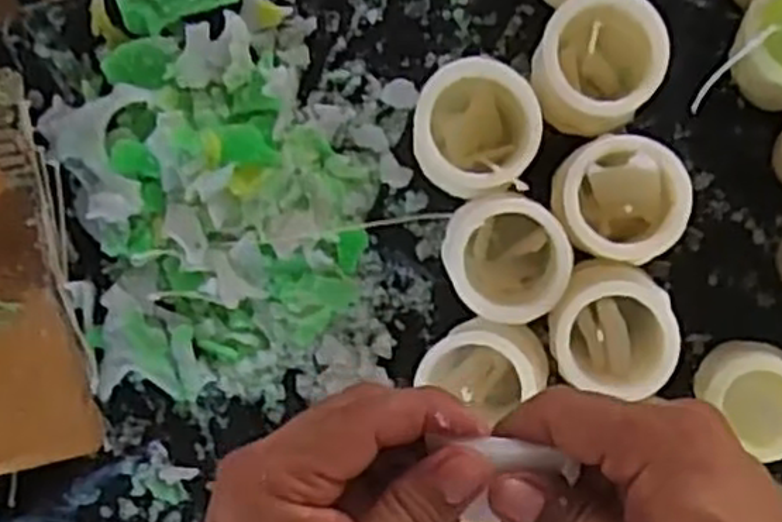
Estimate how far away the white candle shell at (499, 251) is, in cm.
50.2
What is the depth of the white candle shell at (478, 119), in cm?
48.9
